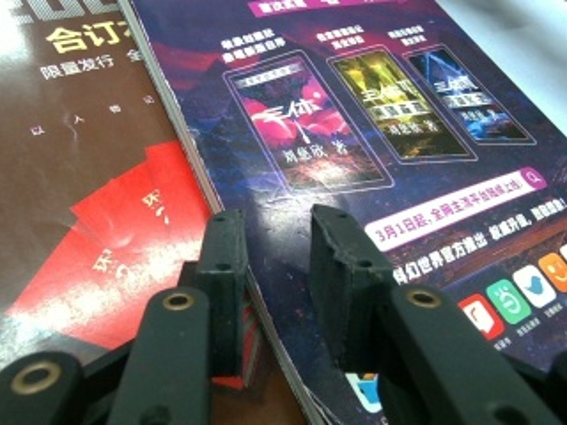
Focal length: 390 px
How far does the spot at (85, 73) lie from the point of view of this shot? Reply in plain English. The range from the camera to the spot at (85, 73) is 13.2 centimeters.
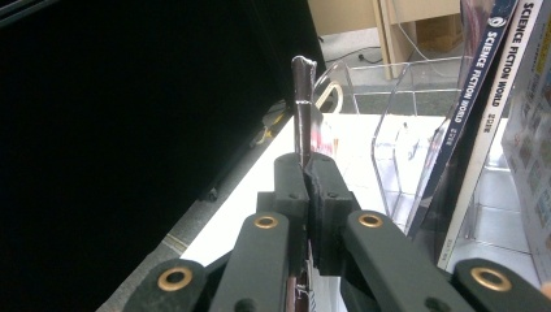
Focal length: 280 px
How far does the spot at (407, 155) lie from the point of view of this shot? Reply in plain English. The range from the camera to the spot at (407, 155) is 39.0 centimeters.
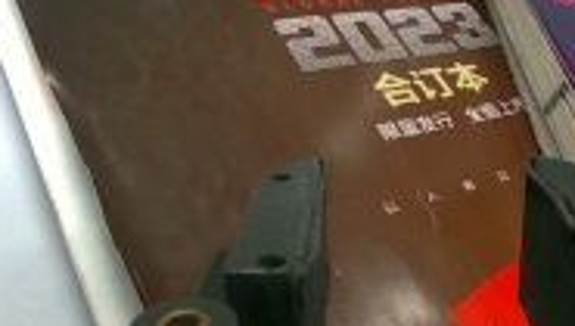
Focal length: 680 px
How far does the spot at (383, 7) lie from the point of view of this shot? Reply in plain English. The range from the camera to the spot at (383, 7) is 22.1 centimeters.
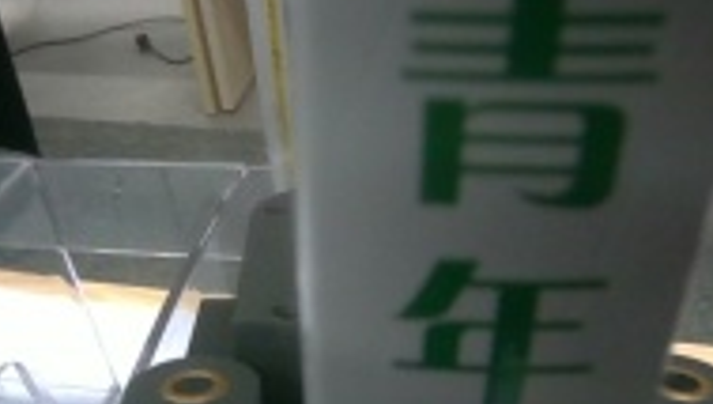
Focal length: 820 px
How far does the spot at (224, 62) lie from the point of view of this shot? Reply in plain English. The range from the camera to the spot at (224, 62) is 174.4 centimeters.
